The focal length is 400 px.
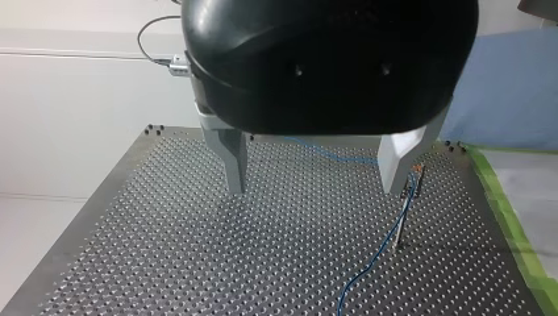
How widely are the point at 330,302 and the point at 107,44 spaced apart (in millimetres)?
1347

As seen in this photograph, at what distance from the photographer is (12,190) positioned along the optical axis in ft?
5.98

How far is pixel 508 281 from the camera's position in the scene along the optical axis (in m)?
0.64

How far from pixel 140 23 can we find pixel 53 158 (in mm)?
687

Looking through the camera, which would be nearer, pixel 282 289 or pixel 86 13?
pixel 282 289

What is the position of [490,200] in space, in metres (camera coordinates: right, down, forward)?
(0.424, 0.062, 0.824)

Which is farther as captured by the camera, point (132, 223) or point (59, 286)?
point (132, 223)

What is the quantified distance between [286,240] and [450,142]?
563mm

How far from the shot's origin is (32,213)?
1765 mm

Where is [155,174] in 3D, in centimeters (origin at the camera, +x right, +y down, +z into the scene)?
(-27.8, 0.9, 87.3)

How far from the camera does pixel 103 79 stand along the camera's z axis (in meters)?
1.49

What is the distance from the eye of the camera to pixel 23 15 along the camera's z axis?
158.3cm

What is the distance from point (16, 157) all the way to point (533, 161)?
1903mm

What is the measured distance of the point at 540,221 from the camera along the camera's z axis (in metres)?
0.78

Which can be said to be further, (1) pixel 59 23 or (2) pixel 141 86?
(1) pixel 59 23

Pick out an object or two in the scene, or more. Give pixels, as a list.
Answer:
- clip post (405, 211)

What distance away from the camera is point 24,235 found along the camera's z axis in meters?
1.66

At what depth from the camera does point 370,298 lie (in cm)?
60.8
